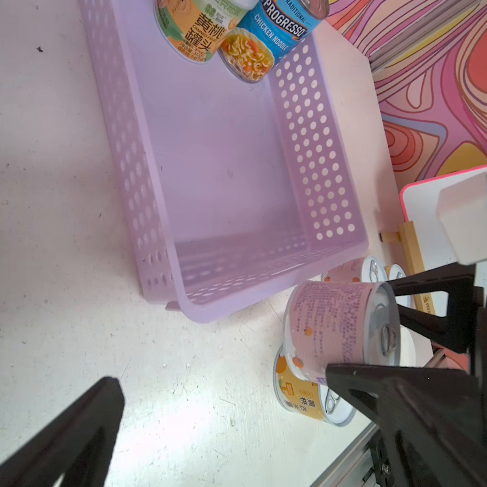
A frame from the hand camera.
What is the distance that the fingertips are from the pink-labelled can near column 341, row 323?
3.9 in
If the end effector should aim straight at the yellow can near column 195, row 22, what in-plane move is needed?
Left: 2.1 in; up: 5.7 in
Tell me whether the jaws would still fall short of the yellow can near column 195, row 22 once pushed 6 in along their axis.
Yes
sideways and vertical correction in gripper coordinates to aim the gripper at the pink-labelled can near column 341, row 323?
Right: 2.3 in; down: 1.5 in
